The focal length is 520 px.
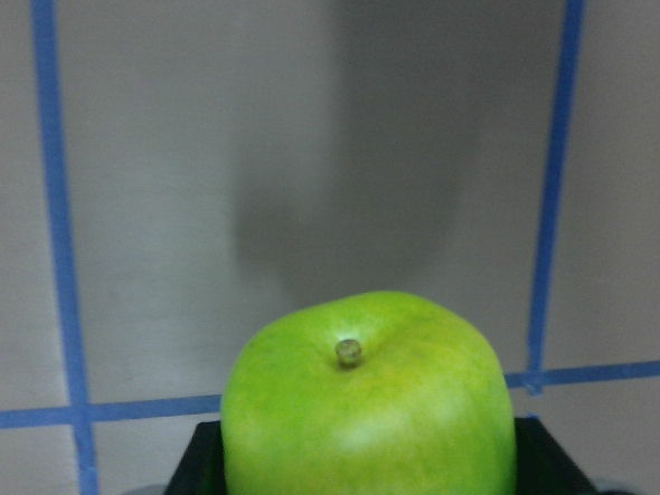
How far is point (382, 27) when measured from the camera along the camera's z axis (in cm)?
24.2

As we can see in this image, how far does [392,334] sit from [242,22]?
0.157 m

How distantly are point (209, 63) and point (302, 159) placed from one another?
0.197 ft

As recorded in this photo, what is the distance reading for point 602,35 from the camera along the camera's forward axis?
0.844 ft

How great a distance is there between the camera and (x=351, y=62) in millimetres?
244

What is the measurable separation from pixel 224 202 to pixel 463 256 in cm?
12.5

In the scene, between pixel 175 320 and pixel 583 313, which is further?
pixel 583 313

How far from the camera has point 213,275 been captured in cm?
25.3

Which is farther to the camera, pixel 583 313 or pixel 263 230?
pixel 583 313

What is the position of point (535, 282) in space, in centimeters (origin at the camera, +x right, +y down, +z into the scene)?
(11.0, 1.9, 27.9)

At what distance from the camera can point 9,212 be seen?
0.237 m

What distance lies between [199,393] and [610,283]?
0.229 m

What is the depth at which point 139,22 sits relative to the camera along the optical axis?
0.225 m

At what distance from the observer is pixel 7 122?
22.9 cm

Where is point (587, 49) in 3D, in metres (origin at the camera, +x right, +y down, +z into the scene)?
(0.128, -0.099, 0.258)

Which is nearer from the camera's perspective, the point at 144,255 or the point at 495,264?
the point at 144,255

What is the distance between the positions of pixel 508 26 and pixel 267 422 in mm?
216

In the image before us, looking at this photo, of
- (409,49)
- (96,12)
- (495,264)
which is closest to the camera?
(96,12)

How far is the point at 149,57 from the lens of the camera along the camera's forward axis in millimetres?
230

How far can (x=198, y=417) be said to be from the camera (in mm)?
268

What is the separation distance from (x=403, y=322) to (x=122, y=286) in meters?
0.150

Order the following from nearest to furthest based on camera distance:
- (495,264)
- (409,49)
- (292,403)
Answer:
(292,403)
(409,49)
(495,264)

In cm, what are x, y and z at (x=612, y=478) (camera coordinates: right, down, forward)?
(17.1, 14.0, 31.2)
